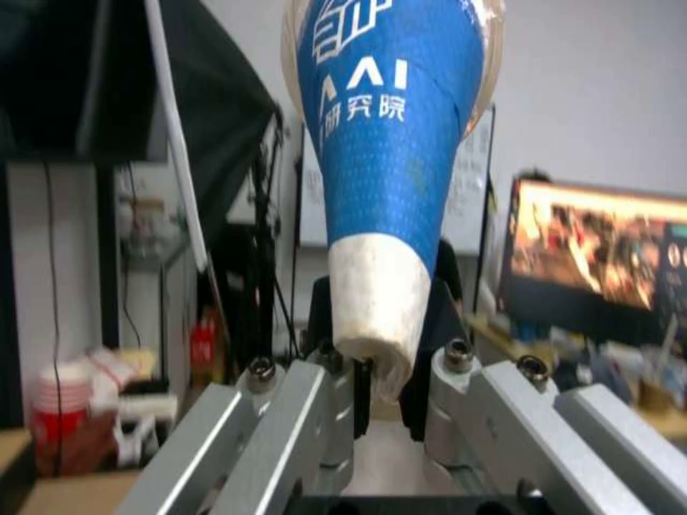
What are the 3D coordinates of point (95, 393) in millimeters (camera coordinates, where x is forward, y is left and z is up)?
(958, 694, -286)

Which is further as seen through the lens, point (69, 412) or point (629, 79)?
point (629, 79)

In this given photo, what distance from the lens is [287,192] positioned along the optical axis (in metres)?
2.372

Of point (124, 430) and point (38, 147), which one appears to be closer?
point (38, 147)

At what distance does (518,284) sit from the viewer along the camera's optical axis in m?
1.186

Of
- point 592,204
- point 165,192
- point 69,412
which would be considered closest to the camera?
point 69,412

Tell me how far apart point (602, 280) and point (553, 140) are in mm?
1926

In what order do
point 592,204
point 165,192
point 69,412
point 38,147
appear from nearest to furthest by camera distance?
point 38,147 → point 69,412 → point 592,204 → point 165,192

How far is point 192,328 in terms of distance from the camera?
2.328 metres

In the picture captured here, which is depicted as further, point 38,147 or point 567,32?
point 567,32

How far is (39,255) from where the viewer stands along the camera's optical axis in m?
0.897

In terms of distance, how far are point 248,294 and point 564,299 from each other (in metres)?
1.581

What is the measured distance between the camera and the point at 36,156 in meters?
0.601

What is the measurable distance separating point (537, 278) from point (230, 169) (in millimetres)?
1052

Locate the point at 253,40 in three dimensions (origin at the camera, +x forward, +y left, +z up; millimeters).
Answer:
(2198, 580, 1029)

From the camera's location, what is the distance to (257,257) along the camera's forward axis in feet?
6.370

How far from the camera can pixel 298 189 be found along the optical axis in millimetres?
2337

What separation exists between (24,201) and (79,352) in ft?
1.311

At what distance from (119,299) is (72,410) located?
363 mm

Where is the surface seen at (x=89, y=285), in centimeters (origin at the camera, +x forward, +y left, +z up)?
(110.7, 81.9, -6.9)

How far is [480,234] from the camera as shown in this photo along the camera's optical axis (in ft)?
8.811

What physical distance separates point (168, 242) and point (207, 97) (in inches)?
37.13

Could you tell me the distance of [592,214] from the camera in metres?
1.097
